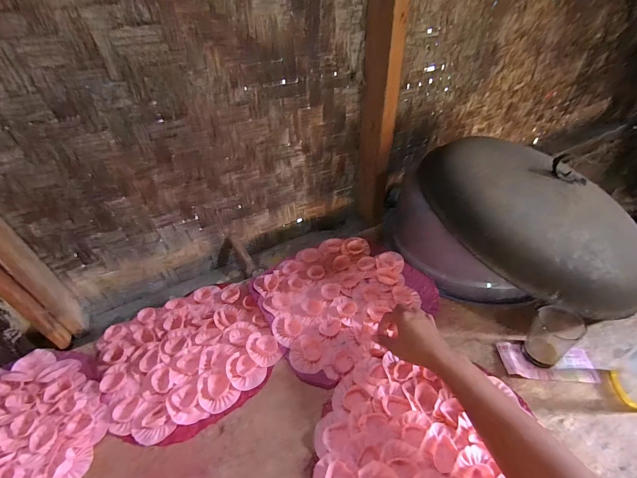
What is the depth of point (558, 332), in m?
0.505
